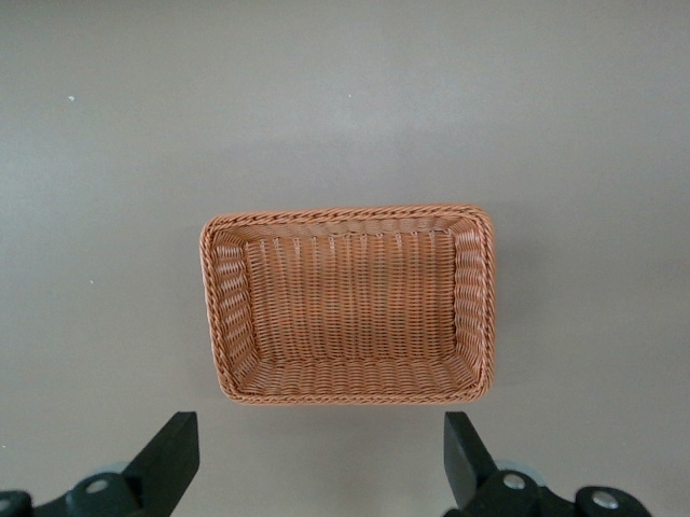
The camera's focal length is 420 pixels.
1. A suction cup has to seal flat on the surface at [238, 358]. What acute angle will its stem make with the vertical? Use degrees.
63
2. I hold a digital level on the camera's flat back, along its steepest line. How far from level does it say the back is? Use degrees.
11
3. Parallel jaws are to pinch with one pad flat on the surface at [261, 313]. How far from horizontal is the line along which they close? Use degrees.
89
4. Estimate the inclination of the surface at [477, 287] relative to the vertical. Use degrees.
21
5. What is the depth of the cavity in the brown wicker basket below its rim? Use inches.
2
